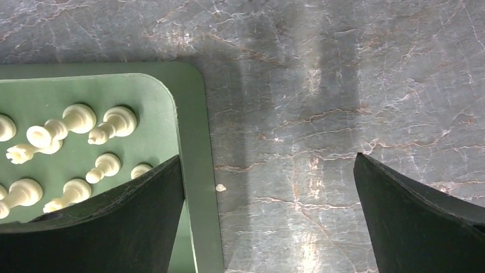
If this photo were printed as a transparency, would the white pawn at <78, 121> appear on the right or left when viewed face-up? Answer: left
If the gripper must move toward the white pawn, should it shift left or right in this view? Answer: left
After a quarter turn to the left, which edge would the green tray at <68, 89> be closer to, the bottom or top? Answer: bottom
